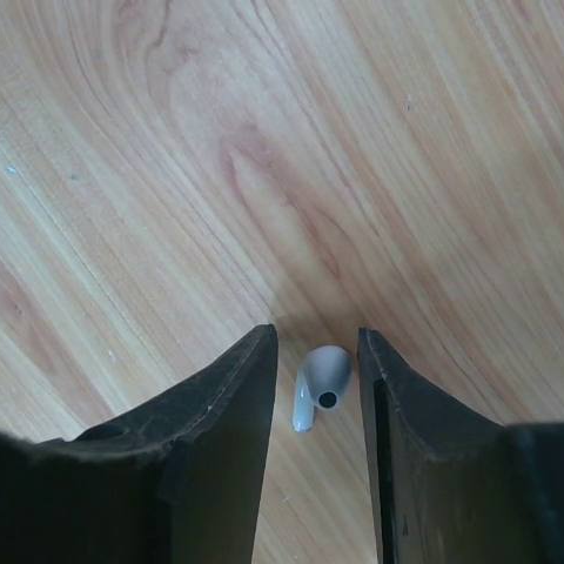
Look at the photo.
fingertip-to-white earbud distance = 11 mm
